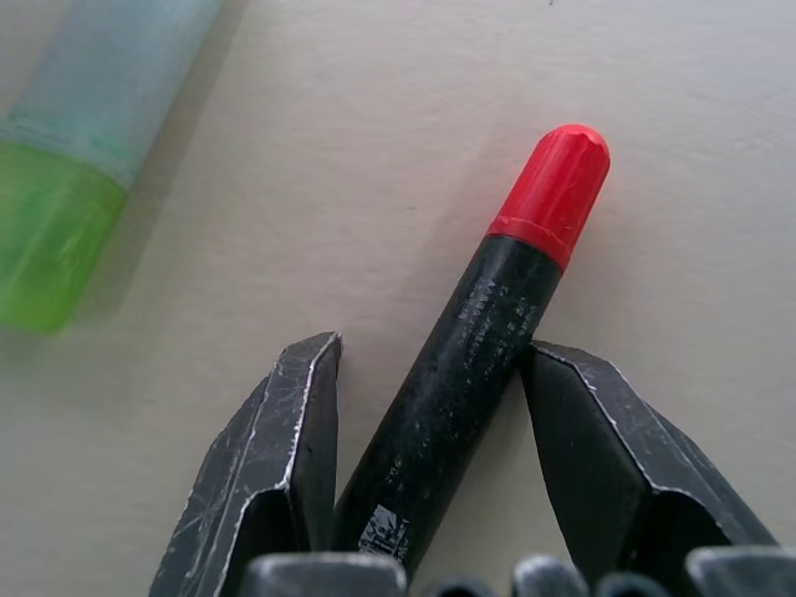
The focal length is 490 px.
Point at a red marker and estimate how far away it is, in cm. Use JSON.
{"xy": [399, 491], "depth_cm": 8.4}
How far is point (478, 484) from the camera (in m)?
0.101
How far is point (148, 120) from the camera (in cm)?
10.4
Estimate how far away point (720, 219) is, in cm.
12.0
